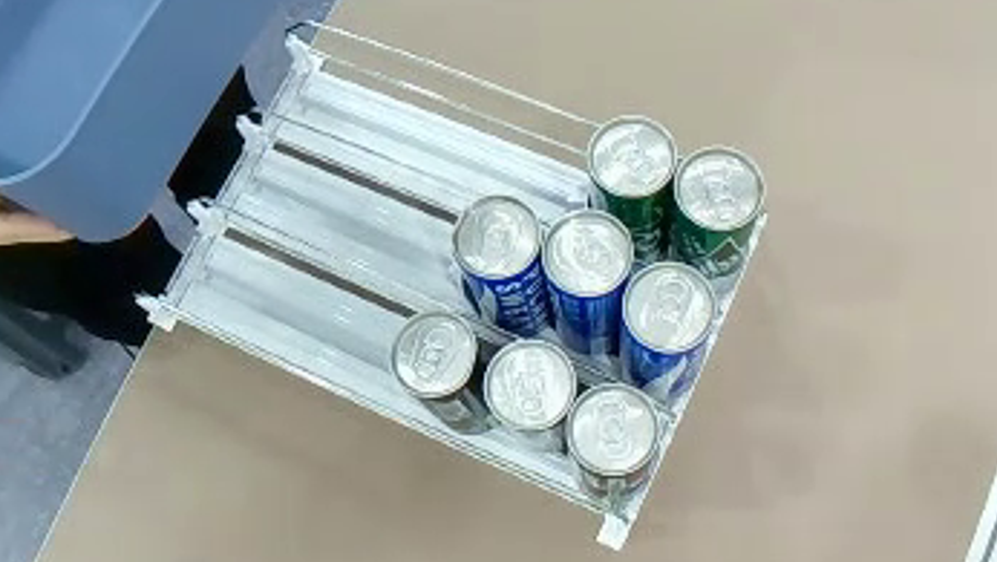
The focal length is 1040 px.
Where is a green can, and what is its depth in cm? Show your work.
Pixel: (629, 151)
Endpoints: (592, 188), (669, 188)
Size in pixels = 669 - 592 = 77 px
Actual size ≈ 4.5 cm
Depth = focal length · actual size / size in pixels = 1040 · 4.5 / 77 = 60.8 cm
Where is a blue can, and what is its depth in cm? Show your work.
Pixel: (494, 237)
Endpoints: (462, 272), (539, 263)
Size in pixels = √((539 - 462)² + (272 - 263)²) = 78 px
Actual size ≈ 4.4 cm
Depth = focal length · actual size / size in pixels = 1040 · 4.4 / 78 = 58.7 cm
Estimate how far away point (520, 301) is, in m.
0.613
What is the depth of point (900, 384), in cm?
66.4
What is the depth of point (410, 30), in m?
0.792
